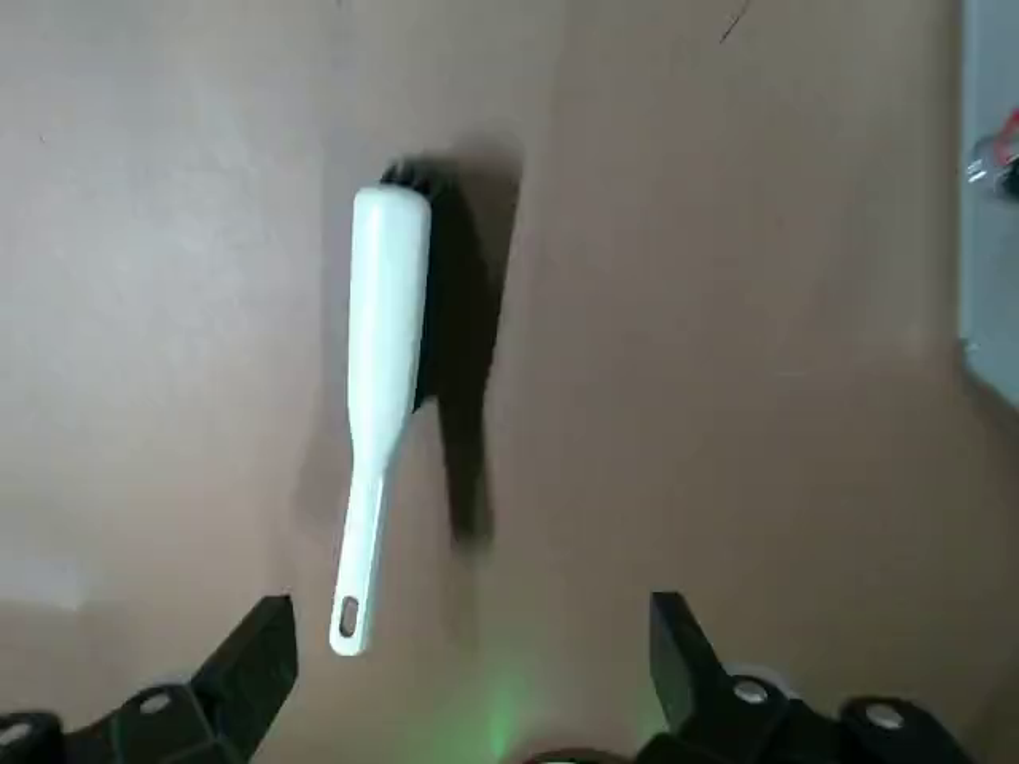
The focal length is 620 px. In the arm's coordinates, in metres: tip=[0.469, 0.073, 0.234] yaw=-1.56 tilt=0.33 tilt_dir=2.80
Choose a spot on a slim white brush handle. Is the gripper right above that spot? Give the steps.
Slim white brush handle: at (390, 214)
Spot straight below the gripper: (543, 316)
Offset right in the picture ≈ -0.069 m
Offset up in the picture ≈ 0.069 m
Picture right, in the arm's axes = (cos(yaw), sin(yaw)) = (cos(-1.56), sin(-1.56)) = (0.011, -1.000)
Picture up, in the arm's axes = (-sin(yaw), cos(yaw)) = (1.000, 0.011)
Move = offset right * picture right + offset up * picture up = -0.069 * (0.011, -1.000) + 0.069 * (1.000, 0.011) = (0.068, 0.070) m
New position = tip + move = (0.469, 0.073) + (0.068, 0.070) = (0.537, 0.143) m
Length of the move = sqrt(0.068^2 + 0.070^2) = 0.098 m
Lined up (within 0.02 m)? 0.098 >= 0.02, so no
